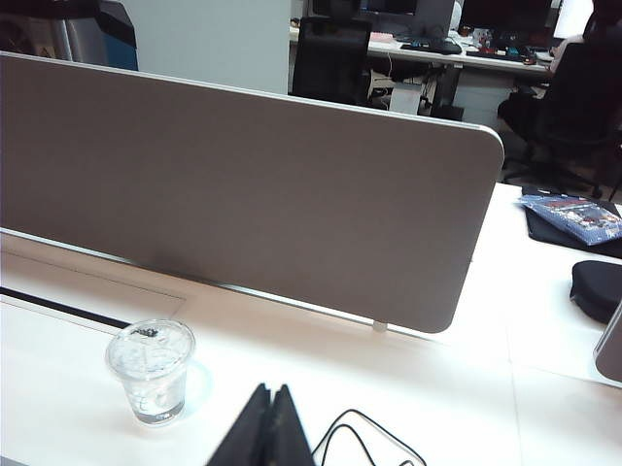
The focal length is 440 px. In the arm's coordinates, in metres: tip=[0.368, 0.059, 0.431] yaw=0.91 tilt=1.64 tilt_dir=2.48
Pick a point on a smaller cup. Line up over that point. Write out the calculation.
Smaller cup: at (152, 369)
Going straight down, the gripper lands: below the picture
Offset right in the picture ≈ -0.149 m
Offset up in the picture ≈ 0.287 m
Picture right, in the arm's axes = (cos(yaw), sin(yaw)) = (cos(0.91), sin(0.91)) = (0.614, 0.790)
Picture up, in the arm's axes = (-sin(yaw), cos(yaw)) = (-0.790, 0.614)
Move = offset right × picture right + offset up × picture up = -0.149 × (0.614, 0.790) + 0.287 × (-0.790, 0.614) = (-0.318, 0.059) m
Goal = tip + move = (0.368, 0.059) + (-0.318, 0.059) = (0.050, 0.118) m
Length of the move = √((-0.318)² + 0.059²) = 0.323 m
Lined up to begin with (within 0.02 m)? 0.323 ≥ 0.02, so no
